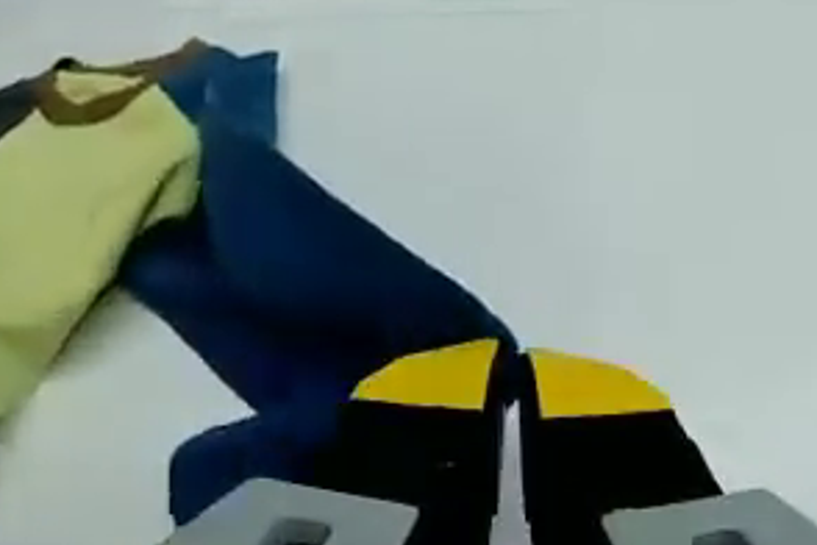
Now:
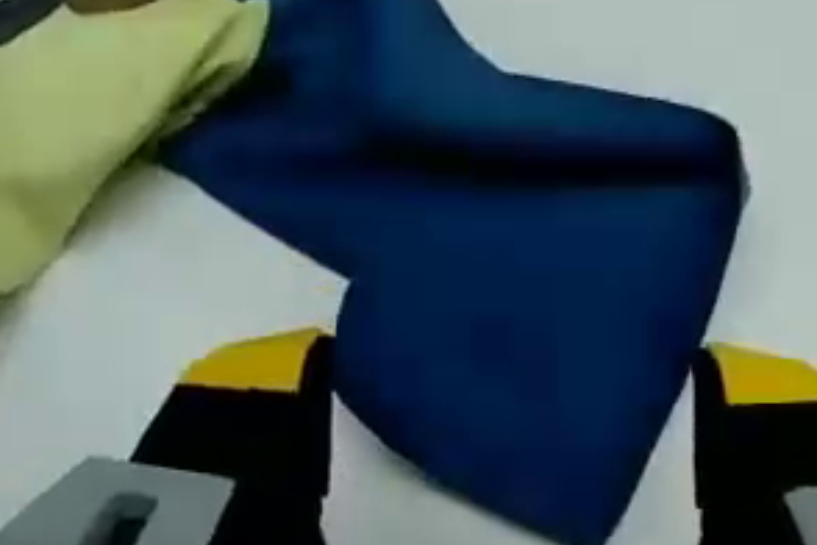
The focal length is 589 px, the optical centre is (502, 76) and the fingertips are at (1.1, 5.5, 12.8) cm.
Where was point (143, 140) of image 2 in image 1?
[112, 273]
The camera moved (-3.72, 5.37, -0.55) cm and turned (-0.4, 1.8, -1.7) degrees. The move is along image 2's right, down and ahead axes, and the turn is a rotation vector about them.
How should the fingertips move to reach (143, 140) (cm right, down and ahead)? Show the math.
Match in image 1: (112, 273)
Lens distortion: too large to triangulate
Estimated depth: about 18.5 cm
Right of the camera: about -13.1 cm
Down from the camera: about 2.3 cm
Offset = (right, down, depth) - fingertips = (-13.1, 2.3, 18.5) - (1.1, 5.5, 12.8) = (-14.2, -3.2, 5.7) cm
Between the fingers? no
